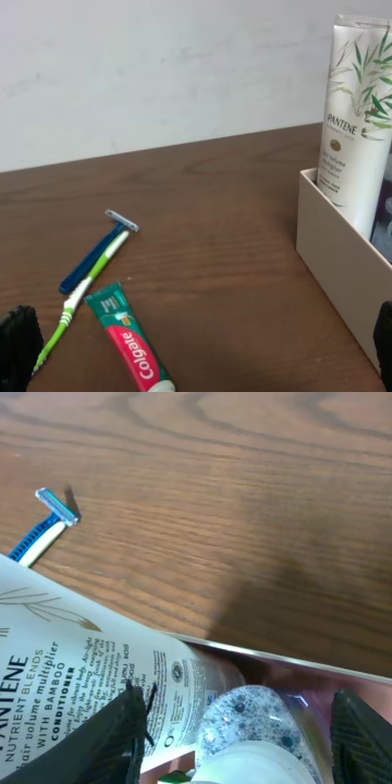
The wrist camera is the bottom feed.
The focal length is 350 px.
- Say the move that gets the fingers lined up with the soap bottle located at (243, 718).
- right: 0.2 centimetres, down: 2.9 centimetres
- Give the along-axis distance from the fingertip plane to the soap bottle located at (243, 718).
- 2.8 centimetres
